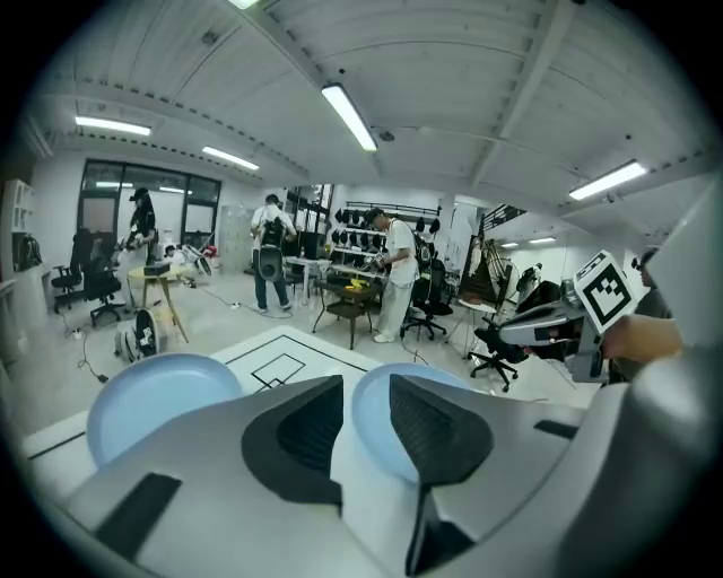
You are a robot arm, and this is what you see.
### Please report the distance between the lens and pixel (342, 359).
Roughly 39.6 cm

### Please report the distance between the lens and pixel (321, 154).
Roughly 276.5 cm

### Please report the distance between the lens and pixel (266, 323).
Roughly 198.1 cm

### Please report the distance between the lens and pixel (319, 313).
Roughly 259.0 cm

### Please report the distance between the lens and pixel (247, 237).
Roughly 413.2 cm

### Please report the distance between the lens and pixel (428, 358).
Roughly 184.9 cm

